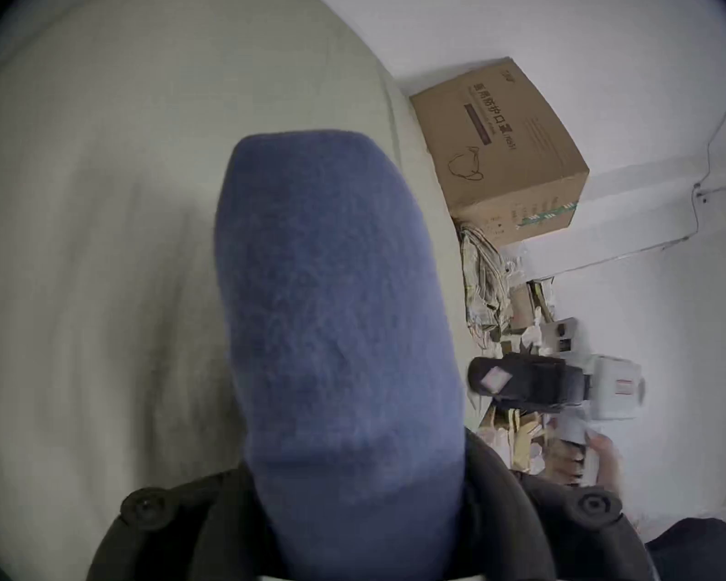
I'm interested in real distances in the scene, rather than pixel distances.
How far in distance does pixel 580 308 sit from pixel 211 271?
352.1 centimetres

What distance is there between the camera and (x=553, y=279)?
8.622 feet

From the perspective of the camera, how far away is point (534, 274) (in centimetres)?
256.3

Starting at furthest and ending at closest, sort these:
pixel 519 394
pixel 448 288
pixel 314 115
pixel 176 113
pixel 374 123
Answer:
pixel 448 288
pixel 374 123
pixel 314 115
pixel 519 394
pixel 176 113

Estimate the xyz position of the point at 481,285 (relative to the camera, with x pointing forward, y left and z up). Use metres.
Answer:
(0.722, -0.354, 0.017)

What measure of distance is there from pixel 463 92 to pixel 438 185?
0.478 metres

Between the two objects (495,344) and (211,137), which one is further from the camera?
(495,344)

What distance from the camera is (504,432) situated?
82.0 centimetres

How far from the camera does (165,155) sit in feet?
0.336

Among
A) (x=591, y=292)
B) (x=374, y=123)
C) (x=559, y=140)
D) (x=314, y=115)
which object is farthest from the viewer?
(x=591, y=292)

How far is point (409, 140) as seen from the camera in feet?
1.935

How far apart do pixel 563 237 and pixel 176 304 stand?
9.960 feet

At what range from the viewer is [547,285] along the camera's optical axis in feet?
8.718

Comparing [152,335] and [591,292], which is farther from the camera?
[591,292]

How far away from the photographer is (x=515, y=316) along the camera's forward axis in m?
1.589

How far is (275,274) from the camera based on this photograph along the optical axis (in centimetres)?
5.6

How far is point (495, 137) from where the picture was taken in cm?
70.7

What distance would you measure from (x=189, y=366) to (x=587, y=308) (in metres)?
3.559

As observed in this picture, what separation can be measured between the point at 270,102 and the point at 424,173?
1.669 feet

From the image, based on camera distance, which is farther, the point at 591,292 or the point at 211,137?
the point at 591,292

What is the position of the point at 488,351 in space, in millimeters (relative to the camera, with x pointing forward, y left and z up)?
(724, -386, -184)

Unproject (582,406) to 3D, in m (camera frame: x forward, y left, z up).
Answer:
(0.167, -0.203, -0.105)

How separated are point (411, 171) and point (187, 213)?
0.483 meters
